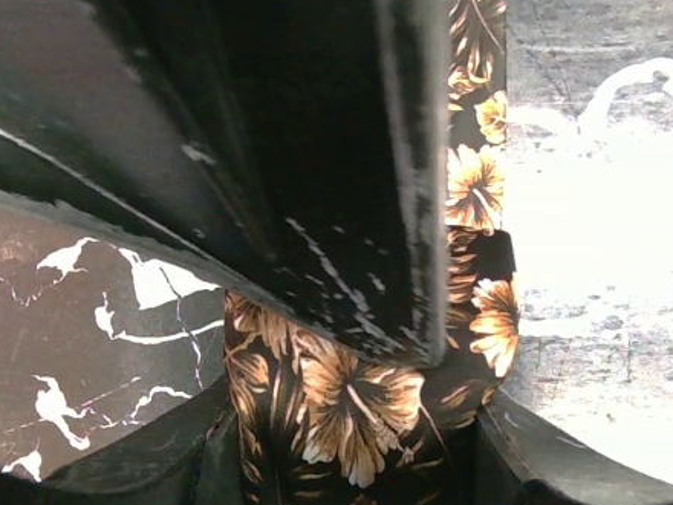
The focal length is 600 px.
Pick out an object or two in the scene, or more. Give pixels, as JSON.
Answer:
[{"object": "brown floral tie", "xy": [349, 423]}]

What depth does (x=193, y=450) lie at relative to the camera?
8.1 centimetres

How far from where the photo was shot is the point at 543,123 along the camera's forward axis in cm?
14.7

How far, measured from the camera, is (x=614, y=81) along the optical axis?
0.471ft

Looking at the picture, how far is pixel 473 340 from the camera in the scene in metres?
0.097

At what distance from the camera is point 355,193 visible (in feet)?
0.201

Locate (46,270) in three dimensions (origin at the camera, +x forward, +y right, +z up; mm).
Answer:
(170, -81, -5)

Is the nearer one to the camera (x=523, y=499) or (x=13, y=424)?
(x=523, y=499)

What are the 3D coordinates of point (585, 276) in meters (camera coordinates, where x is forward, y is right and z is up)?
(0.145, 0.062, -0.006)

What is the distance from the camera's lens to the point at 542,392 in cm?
14.7

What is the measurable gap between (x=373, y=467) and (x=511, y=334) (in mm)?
32

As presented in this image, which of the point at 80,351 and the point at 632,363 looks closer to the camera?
the point at 632,363

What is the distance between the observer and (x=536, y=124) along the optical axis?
5.79 inches

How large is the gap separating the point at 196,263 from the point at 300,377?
2.9 centimetres

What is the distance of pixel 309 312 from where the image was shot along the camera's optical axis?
87 mm

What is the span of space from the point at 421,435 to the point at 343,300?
0.102 ft

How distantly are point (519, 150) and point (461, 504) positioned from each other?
87 mm

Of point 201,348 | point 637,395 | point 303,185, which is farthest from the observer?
point 201,348
